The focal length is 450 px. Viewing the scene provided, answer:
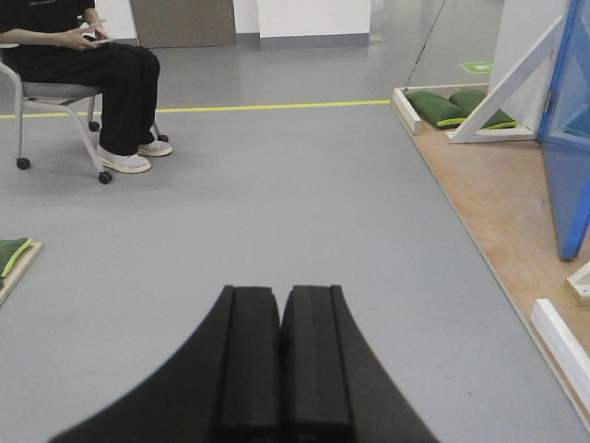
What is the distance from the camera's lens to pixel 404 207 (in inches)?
70.46

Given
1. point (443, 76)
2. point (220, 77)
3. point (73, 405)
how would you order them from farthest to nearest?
1. point (220, 77)
2. point (443, 76)
3. point (73, 405)

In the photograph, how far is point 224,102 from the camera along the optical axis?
2.939 metres

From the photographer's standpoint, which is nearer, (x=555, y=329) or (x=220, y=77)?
(x=555, y=329)

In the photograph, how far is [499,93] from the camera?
209.4 cm

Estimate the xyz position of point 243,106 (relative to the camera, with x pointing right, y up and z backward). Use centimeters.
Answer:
(-24.9, 59.7, -287.1)

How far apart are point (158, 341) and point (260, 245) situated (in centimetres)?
50.0

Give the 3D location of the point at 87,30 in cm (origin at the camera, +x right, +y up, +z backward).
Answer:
(-79.2, 68.8, -185.2)

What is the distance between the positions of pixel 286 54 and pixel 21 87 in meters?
2.401

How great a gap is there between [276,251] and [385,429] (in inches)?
59.32

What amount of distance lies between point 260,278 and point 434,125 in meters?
1.425

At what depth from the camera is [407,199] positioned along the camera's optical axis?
183.5 cm

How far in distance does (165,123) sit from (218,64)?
4.126ft

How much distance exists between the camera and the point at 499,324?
125.7cm

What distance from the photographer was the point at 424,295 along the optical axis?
1364 mm

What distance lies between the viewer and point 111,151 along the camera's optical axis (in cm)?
207.9

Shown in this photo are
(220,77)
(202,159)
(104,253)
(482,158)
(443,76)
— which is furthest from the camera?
(220,77)

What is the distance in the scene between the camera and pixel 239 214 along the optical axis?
1.803 meters

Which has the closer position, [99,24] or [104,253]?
[104,253]

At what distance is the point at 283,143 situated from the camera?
7.741 feet

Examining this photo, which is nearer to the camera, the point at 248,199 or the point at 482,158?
the point at 248,199

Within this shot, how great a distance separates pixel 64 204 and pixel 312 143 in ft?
3.904

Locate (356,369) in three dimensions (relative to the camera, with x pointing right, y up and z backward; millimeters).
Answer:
(16, -37, -102)
